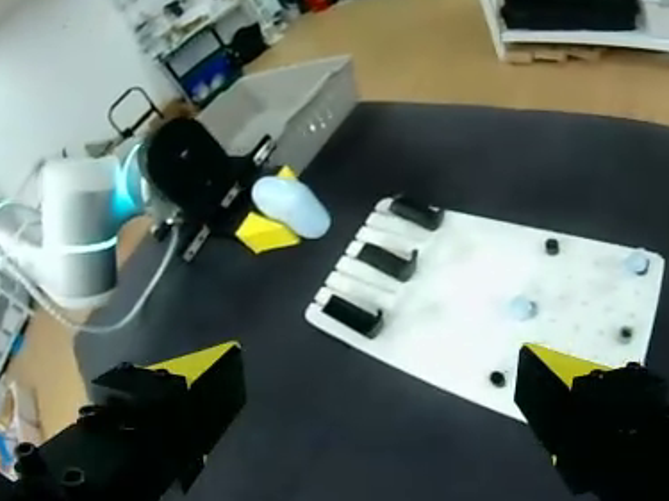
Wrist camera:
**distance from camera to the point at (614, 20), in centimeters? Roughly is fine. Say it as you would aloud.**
one hundred nineteen centimetres

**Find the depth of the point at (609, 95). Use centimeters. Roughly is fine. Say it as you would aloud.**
one hundred twenty-three centimetres

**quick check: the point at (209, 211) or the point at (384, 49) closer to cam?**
the point at (209, 211)

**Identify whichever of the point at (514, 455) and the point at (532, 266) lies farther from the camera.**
the point at (532, 266)

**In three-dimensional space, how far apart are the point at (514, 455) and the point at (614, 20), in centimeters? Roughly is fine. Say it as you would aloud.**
one hundred ninety-nine centimetres

